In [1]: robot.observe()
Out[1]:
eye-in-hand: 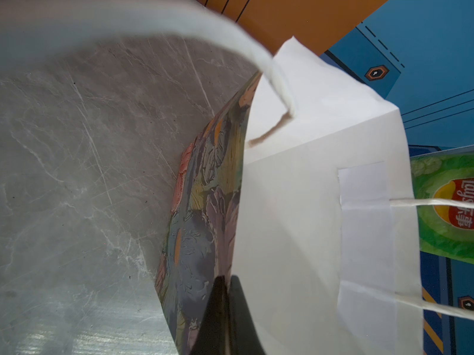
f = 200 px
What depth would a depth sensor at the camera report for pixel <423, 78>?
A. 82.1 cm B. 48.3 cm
B

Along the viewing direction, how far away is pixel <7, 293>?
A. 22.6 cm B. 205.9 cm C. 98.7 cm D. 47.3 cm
A

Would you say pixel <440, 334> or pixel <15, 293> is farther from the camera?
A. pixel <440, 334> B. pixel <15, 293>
A

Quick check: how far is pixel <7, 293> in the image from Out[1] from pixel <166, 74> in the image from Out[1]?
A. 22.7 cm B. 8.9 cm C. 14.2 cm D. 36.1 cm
D

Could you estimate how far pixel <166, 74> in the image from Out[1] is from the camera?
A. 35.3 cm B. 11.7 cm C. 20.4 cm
A

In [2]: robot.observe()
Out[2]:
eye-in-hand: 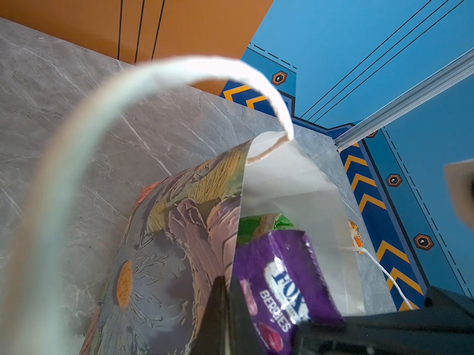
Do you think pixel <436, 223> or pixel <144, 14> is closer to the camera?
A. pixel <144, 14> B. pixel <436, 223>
A

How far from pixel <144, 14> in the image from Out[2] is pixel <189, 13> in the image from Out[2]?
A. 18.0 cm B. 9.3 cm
B

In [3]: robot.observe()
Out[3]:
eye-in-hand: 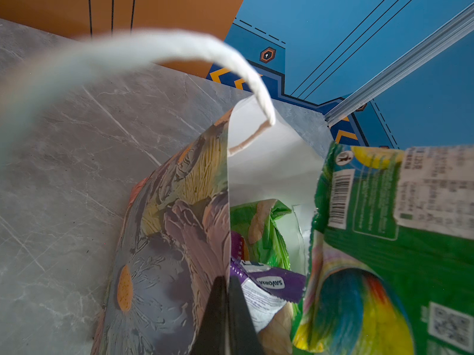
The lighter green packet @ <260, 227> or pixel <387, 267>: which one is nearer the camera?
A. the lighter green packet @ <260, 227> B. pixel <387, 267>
B

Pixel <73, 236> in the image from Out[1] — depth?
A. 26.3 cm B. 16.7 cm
A

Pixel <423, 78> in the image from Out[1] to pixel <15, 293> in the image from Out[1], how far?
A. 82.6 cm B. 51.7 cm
A

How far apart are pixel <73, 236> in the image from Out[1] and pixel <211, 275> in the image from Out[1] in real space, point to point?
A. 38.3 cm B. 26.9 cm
B

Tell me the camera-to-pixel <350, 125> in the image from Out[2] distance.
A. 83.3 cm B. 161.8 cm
A

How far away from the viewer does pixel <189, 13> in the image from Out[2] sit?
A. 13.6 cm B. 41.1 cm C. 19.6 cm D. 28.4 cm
B

